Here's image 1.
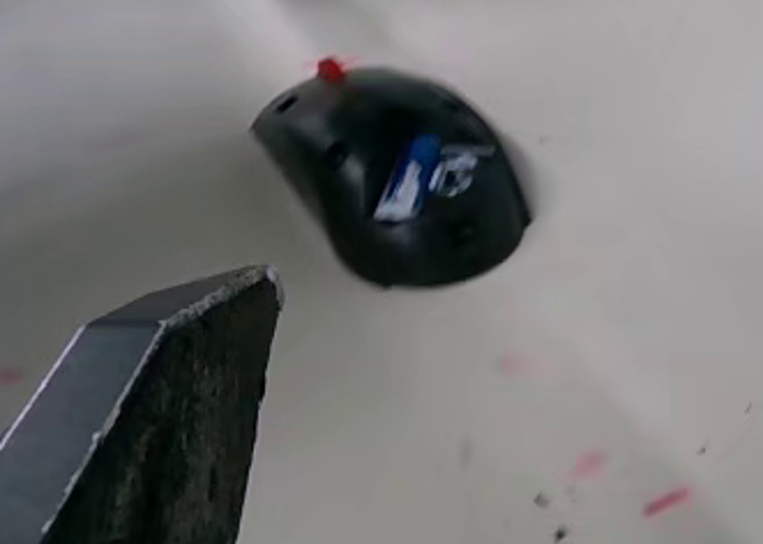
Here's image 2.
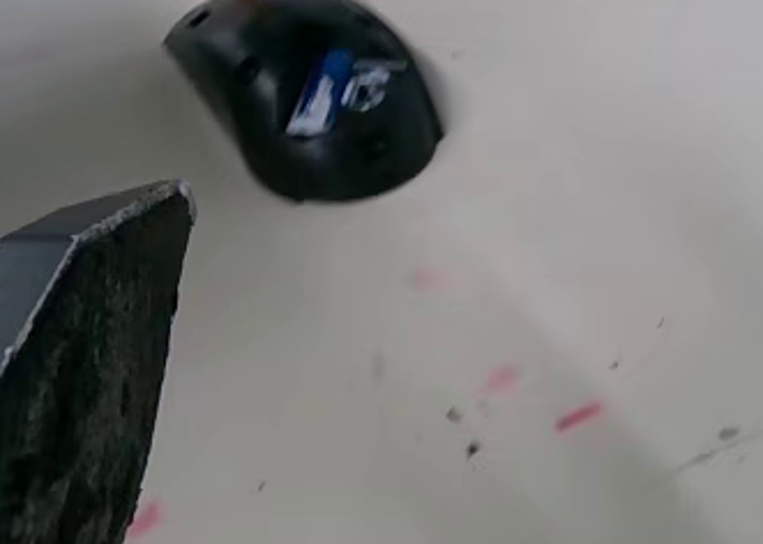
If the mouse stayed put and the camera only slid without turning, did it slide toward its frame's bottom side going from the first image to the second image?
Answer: yes
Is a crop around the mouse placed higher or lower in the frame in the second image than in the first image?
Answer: higher
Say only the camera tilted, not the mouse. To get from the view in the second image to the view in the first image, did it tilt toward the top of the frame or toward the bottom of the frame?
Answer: toward the top of the frame
